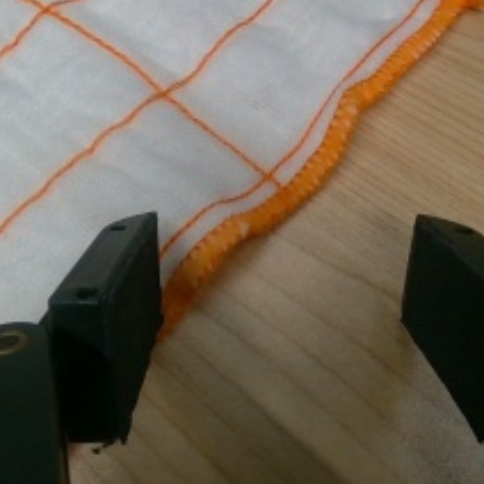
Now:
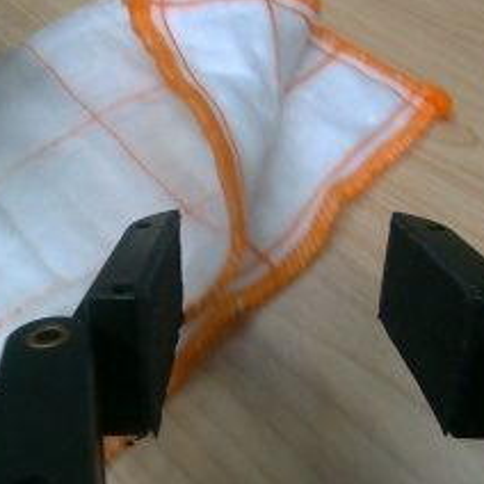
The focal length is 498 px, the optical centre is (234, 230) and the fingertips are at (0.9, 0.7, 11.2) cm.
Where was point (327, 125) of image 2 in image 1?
[338, 21]
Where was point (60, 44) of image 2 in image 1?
out of view
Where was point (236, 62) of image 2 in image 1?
out of view
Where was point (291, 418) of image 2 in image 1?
[309, 364]
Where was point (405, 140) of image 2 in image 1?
[431, 36]
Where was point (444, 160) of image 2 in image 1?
[480, 60]
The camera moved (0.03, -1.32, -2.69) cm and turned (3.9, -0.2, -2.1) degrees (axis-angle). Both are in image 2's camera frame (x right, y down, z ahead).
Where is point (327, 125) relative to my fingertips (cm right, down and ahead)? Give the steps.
Same point in image 1: (338, 21)
Lens distortion: small
With the camera's turn undone = (338, 21) rotated by (-3.9, 0.2, 2.1) degrees = (344, 64)
Shift in y = 64 - 125 = -61 px
Pixels from centre = 64 - 230 = -166 px
Depth = (focal length * move down - pixels from centre * move ahead) / shift = (498 * (-1.32) - (-166) * (-2.69)) / (-61) = (-657.36 - 446.54) / (-61) = -1103.9 / (-61) = 18.1 cm
Right of the camera = (x - centre x) * depth / focal length = (327 - 234) * 18.1 / 498 = 3.4 cm
Down from the camera = (y - centre y) * depth / focal length = (125 - 230) * 18.1 / 498 = -3.8 cm
From the fingertips = (right, down, depth) - fingertips = (3.4, -3.8, 18.1) - (0.9, 0.7, 11.2) = (2.5, -4.5, 6.9) cm
If I closed now, would that point be between the fingertips? no
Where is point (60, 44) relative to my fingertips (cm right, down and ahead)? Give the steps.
Same point in image 1: out of view, so can't triangulate
Estimated depth: about 18.3 cm
Right of the camera = (x - centre x) * depth / focal length = (60 - 234) * 18.3 / 498 = -6.4 cm
Down from the camera = (y - centre y) * depth / focal length = (44 - 230) * 18.3 / 498 = -6.8 cm
From the fingertips = (right, down, depth) - fingertips = (-6.4, -6.8, 18.3) - (0.9, 0.7, 11.2) = (-7.3, -7.5, 7.1) cm
If I closed now, would that point be between the fingertips? no
